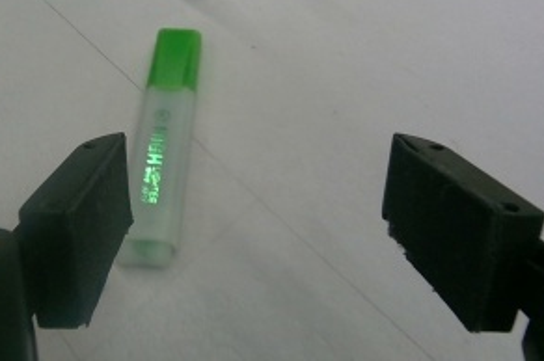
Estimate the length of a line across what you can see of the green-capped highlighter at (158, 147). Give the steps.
Physical span ~ 2.3 cm
Edge pixels: (135, 144), (188, 151)
Span in the image = sqrt((188 - 135)**2 + (151 - 144)**2) = 53 px
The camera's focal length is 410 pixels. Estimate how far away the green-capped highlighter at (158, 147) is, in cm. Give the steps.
Distance from the camera = focal length * physical span / span in the image = 410 * 2.3 / 53 = 17.8 cm
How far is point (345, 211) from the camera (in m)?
0.176
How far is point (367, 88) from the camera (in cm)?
20.9
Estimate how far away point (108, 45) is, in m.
0.226
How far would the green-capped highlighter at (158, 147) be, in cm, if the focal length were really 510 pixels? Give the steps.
Distance from the camera = focal length * physical span / span in the image = 510 * 2.3 / 53 = 22.1 cm
